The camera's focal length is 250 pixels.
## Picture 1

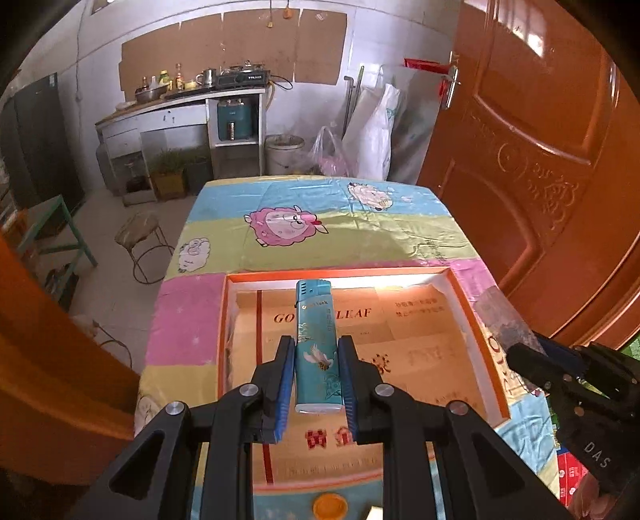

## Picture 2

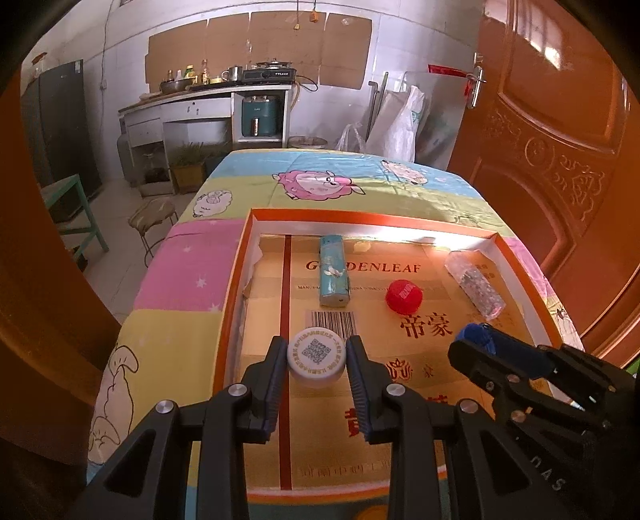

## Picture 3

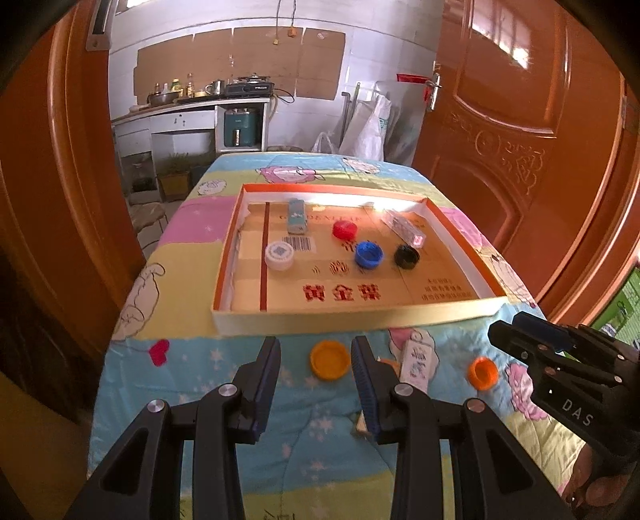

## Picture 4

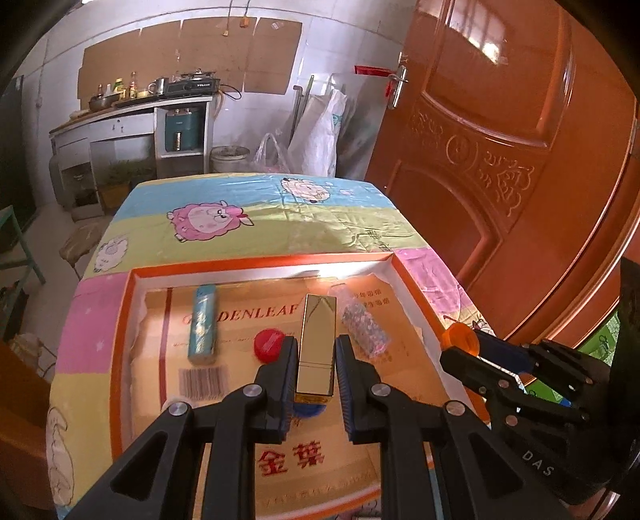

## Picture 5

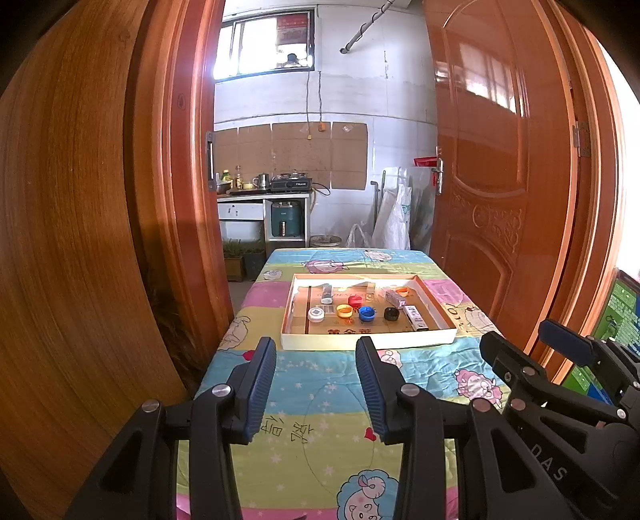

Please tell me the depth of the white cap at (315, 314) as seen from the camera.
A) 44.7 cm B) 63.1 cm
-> A
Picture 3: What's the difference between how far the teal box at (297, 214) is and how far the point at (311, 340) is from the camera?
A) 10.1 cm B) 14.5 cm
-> A
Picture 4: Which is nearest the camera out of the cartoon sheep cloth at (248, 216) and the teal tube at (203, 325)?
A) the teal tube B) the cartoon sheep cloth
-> A
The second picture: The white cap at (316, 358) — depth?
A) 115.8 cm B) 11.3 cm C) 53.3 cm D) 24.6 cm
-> B
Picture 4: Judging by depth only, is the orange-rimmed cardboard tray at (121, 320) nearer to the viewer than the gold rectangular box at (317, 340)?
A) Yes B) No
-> B
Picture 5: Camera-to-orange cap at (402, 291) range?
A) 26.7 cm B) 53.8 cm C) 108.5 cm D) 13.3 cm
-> B
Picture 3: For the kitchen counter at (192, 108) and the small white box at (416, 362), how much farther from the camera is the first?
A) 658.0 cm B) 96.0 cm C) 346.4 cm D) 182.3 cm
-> B
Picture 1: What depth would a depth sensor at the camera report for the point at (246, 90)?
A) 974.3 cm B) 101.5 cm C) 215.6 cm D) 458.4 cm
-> B
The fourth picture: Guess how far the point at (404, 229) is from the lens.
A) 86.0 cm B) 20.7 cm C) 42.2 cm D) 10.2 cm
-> C
